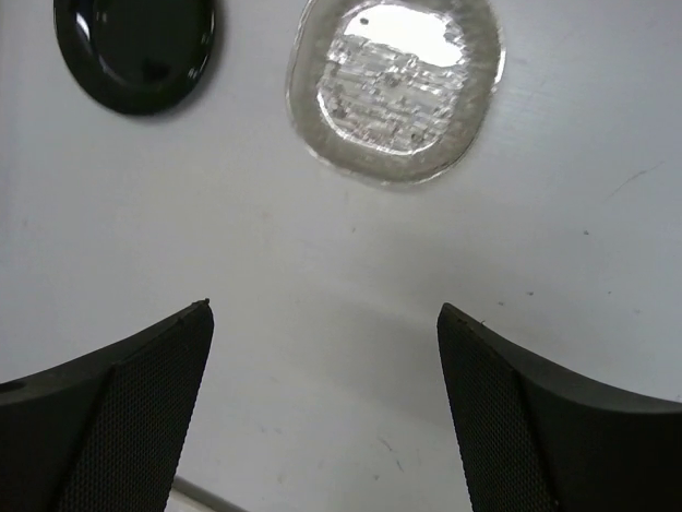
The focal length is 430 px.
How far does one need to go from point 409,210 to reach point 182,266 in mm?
215

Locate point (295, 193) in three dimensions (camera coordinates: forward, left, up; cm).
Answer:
(35.3, 3.8, 5.1)

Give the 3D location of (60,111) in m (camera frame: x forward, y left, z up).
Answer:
(0.398, 0.262, 0.135)

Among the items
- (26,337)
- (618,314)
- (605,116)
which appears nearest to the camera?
(605,116)

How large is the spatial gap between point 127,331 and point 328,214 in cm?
24.6

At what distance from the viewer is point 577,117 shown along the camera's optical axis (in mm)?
289

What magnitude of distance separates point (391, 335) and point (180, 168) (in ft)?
0.765

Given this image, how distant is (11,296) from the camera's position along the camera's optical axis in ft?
1.511

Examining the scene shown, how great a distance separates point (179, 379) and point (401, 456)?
30.9 cm

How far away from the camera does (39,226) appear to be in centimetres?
43.1

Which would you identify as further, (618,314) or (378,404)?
(378,404)

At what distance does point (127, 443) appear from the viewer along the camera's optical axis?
3.53 inches

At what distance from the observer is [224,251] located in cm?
38.1

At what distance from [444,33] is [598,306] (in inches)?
8.83

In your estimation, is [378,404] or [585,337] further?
[378,404]

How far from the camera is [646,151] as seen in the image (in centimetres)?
28.2

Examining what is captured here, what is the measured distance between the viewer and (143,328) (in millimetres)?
421

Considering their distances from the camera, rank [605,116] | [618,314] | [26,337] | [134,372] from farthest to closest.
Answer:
[26,337], [618,314], [605,116], [134,372]

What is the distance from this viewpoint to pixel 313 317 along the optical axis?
370mm

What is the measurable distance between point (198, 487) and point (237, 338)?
183mm

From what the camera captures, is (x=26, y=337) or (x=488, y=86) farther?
(x=26, y=337)

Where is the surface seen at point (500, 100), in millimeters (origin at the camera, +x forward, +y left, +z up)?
(299, -112, 109)

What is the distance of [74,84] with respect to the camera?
0.388 m
